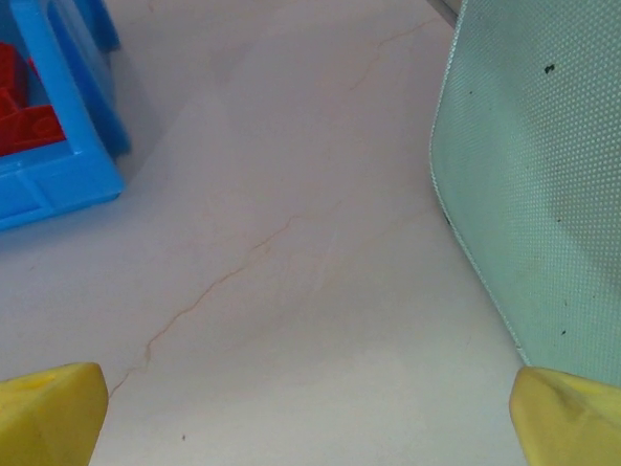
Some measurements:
Input: Checking: how far is pixel (24, 324) from my camera right now?
(A) 5.6 centimeters
(B) 10.9 centimeters
(C) 41.2 centimeters
(D) 21.2 centimeters
Output: D
Input: Camera distance of pixel (415, 414)?
(A) 53.6 centimeters
(B) 17.8 centimeters
(C) 10.3 centimeters
(D) 30.9 centimeters
Output: B
Input: What's the distance to pixel (318, 28) from the camera position?
(A) 75.6 centimeters
(B) 51.7 centimeters
(C) 35.4 centimeters
(D) 24.2 centimeters
Output: C
